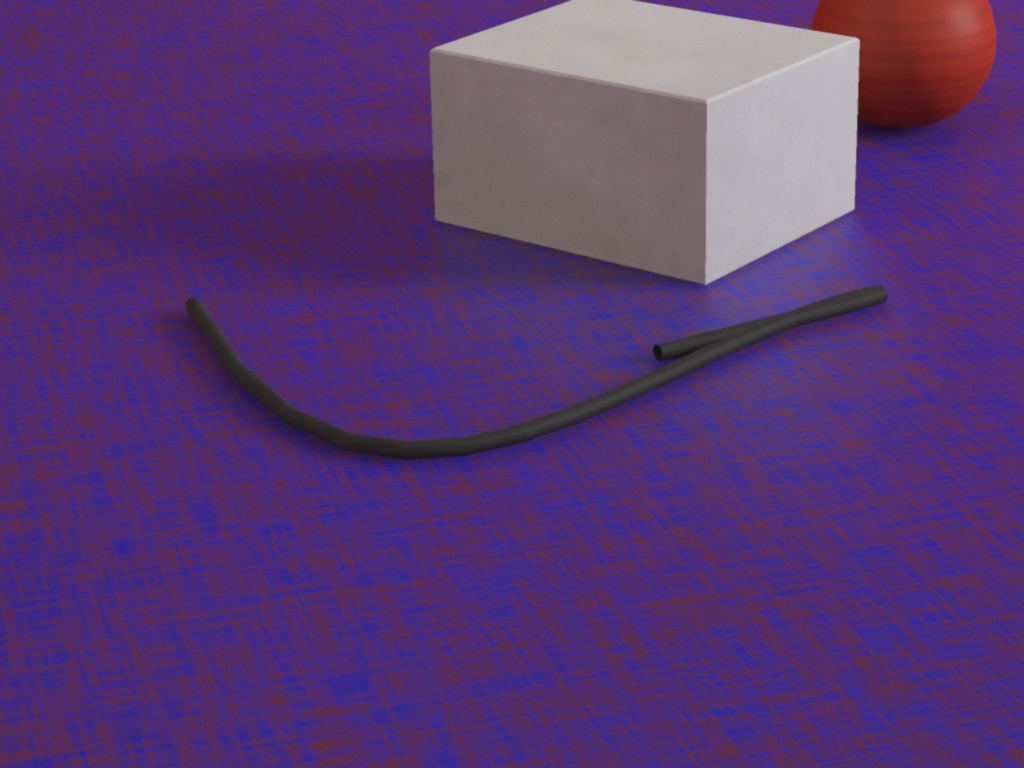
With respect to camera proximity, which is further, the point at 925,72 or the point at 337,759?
the point at 925,72

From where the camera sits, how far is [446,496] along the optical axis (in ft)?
1.993

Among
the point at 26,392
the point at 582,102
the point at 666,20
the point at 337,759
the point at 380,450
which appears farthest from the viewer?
the point at 666,20

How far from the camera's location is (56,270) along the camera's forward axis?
0.758m

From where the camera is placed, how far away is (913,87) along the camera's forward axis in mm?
841

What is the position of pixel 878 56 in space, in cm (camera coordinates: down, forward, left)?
(-10.6, 83.9, -11.9)

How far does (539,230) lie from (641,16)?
8.2 cm

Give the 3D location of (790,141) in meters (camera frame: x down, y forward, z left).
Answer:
(-0.070, 0.752, -0.081)

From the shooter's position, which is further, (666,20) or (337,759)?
(666,20)

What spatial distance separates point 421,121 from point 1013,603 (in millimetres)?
389

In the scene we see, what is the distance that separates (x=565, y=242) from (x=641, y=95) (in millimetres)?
56

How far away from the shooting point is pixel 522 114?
75.5 centimetres

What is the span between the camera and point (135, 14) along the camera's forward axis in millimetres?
1034

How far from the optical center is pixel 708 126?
28.17 inches

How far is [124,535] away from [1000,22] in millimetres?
518

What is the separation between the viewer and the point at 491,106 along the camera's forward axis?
0.761 m

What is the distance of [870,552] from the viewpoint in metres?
0.575

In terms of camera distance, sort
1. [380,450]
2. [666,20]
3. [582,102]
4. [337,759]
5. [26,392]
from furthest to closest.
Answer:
[666,20]
[582,102]
[26,392]
[380,450]
[337,759]

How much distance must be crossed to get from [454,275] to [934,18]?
197 millimetres

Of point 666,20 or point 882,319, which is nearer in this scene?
point 882,319

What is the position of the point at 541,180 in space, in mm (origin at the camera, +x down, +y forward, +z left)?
(-60, 758, -9)

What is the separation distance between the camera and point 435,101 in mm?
774

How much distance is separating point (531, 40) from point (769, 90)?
80mm
